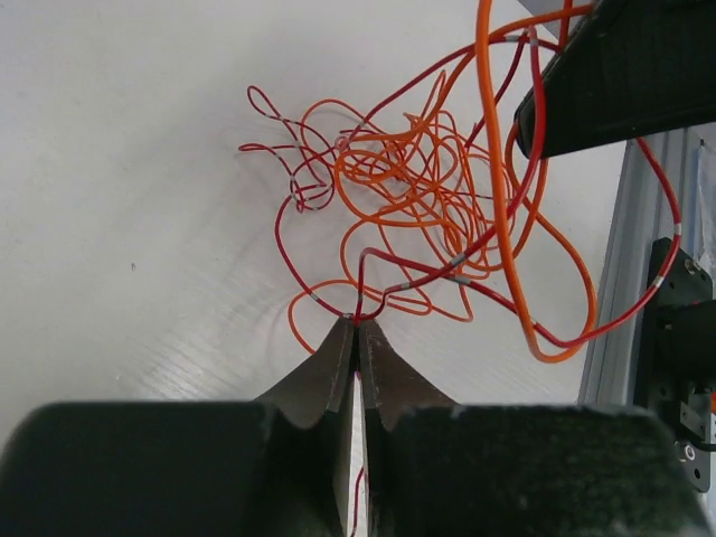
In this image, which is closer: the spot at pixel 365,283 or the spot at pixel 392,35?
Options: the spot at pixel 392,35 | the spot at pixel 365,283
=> the spot at pixel 365,283
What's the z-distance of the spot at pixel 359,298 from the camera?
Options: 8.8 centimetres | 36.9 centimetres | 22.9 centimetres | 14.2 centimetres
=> 22.9 centimetres
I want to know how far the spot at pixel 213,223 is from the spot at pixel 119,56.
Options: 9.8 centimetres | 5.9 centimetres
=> 9.8 centimetres
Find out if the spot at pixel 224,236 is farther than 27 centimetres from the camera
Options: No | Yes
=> No
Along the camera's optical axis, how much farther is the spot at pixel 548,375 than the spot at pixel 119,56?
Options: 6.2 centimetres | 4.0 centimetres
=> 6.2 centimetres
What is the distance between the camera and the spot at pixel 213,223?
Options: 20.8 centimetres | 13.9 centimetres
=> 20.8 centimetres
